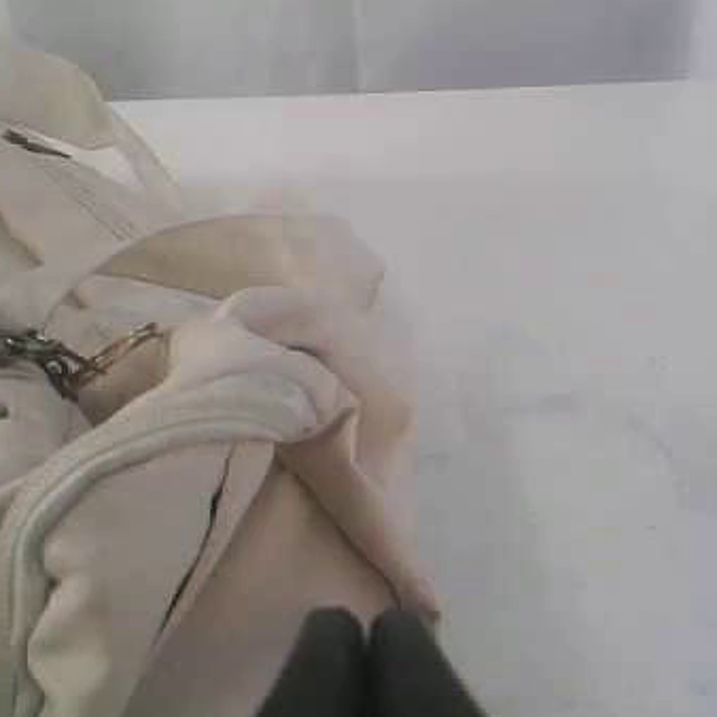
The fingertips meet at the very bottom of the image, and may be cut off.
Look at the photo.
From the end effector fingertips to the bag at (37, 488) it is eleven centimetres.
